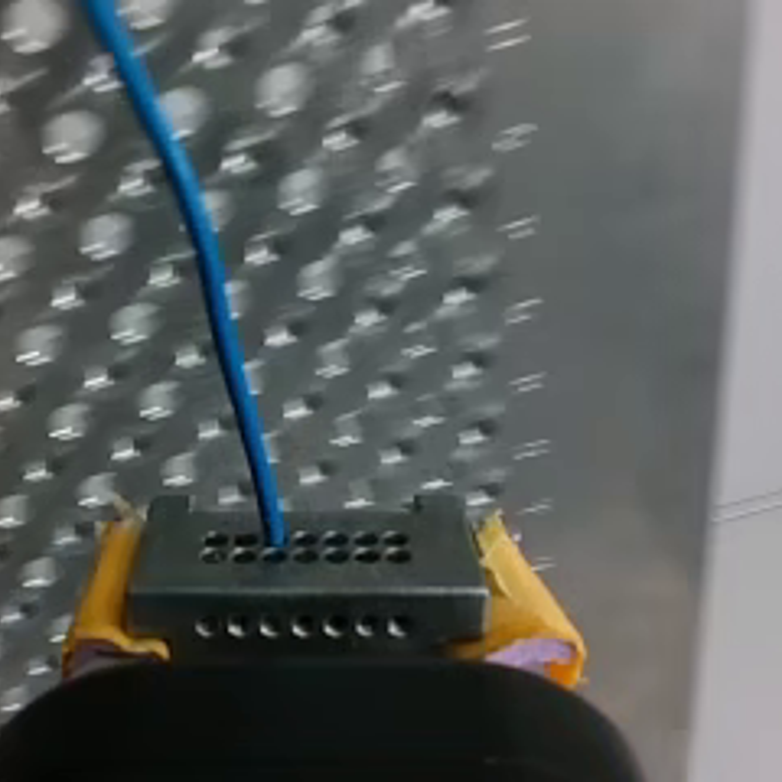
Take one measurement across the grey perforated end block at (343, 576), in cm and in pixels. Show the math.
Actual span ≈ 3.9 cm
Endpoints: (131, 576), (480, 576)
Apparent span = 480 − 131 = 349 px
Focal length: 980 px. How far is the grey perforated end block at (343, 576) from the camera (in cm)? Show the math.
Distance = focal length × actual span ÷ apparent span = 980 × 3.9 ÷ 349 = 11.0 cm
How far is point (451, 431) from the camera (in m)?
0.23
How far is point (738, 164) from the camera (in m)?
0.20
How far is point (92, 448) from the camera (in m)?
0.22
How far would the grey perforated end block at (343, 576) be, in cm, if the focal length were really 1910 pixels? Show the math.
Distance = focal length × actual span ÷ apparent span = 1910 × 3.9 ÷ 349 = 21.3 cm
